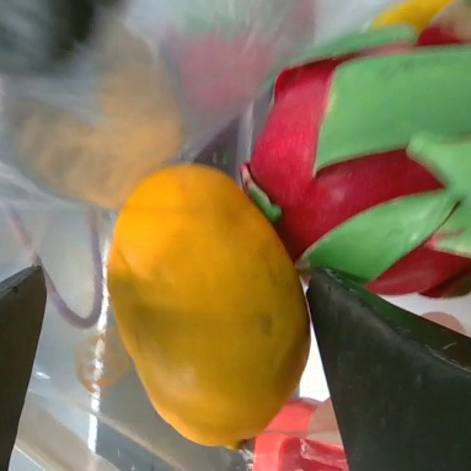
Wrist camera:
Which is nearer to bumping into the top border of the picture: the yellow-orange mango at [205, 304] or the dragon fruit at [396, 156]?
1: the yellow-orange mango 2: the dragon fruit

2

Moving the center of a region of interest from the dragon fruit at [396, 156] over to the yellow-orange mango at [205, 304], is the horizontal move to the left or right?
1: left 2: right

1

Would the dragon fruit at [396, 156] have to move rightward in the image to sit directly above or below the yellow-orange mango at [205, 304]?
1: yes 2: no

2

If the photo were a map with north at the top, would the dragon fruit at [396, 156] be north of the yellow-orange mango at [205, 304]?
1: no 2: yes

2

